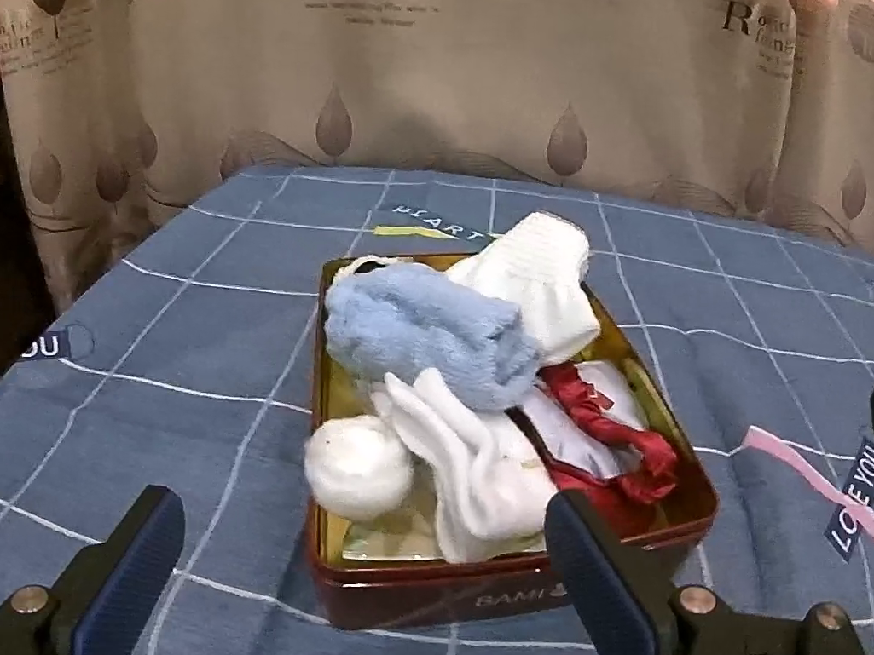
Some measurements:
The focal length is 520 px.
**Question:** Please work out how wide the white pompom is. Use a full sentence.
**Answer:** Width-wise, the white pompom comes in at 40 millimeters.

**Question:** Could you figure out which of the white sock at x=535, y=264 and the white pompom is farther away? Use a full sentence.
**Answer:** Between the white pompom and the white sock at x=535, y=264, the one that lies farther from the camera is the white sock.

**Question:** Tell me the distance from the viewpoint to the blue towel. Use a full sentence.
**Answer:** In camera coordinates, the blue towel has a depth of 247 millimeters.

